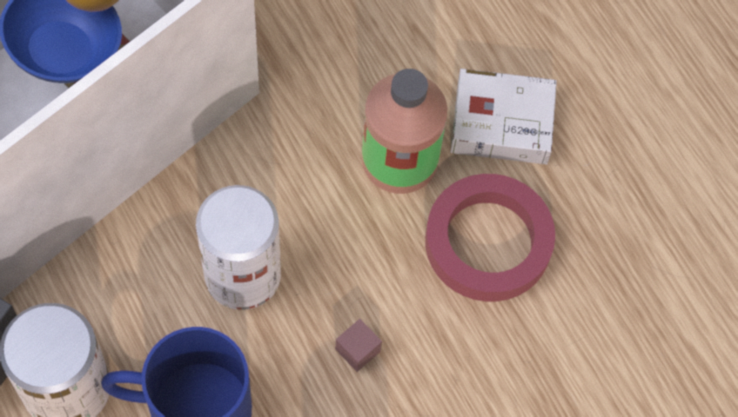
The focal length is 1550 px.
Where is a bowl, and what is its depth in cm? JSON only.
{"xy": [58, 38], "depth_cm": 132.7}
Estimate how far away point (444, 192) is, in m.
1.362
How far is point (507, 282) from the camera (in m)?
1.330
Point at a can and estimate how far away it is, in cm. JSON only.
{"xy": [55, 361], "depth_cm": 119.7}
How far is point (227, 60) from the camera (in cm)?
131.9
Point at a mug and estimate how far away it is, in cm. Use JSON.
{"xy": [189, 377], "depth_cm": 130.6}
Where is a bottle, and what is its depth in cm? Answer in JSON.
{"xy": [403, 131], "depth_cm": 129.0}
